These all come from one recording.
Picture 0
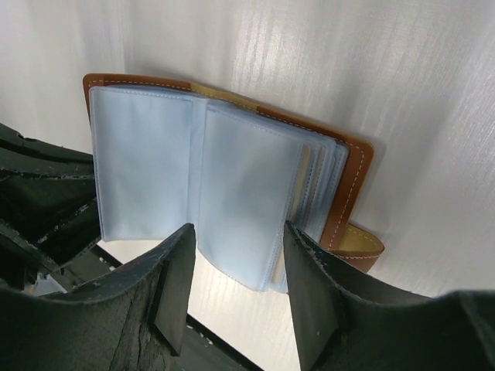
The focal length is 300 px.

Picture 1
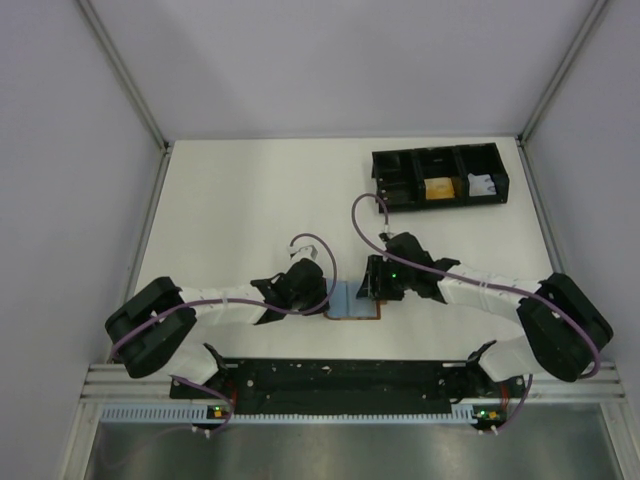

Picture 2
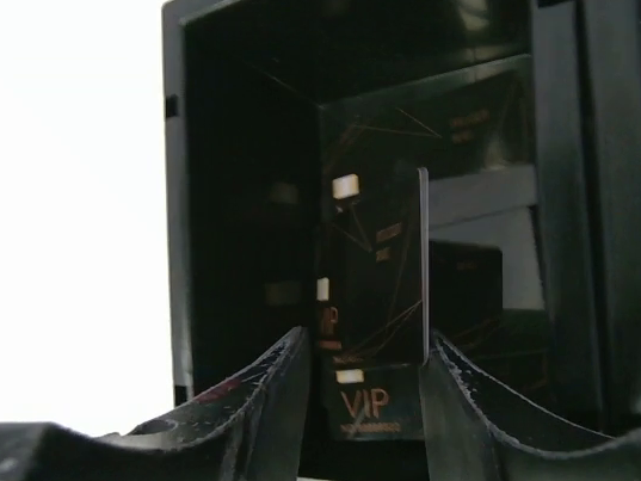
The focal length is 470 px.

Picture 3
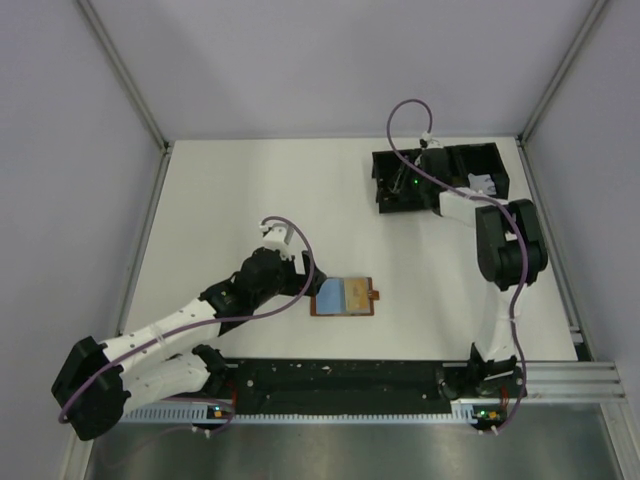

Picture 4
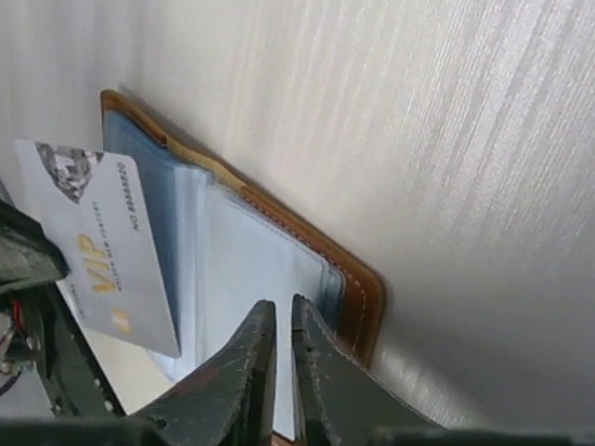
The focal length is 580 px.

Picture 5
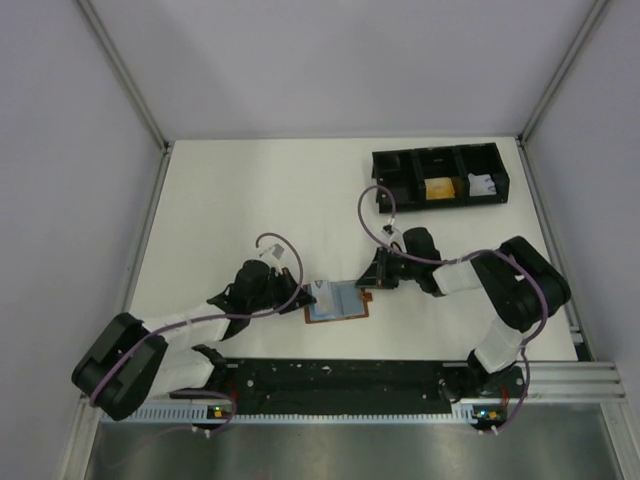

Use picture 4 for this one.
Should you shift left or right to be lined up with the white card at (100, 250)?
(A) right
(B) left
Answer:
(B)
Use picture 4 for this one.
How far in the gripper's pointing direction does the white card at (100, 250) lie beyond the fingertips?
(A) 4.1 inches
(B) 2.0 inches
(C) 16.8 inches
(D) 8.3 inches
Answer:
(B)
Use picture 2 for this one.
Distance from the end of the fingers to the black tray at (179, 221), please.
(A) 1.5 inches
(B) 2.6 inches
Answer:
(B)
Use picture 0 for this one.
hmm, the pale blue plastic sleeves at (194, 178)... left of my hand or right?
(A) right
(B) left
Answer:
(B)
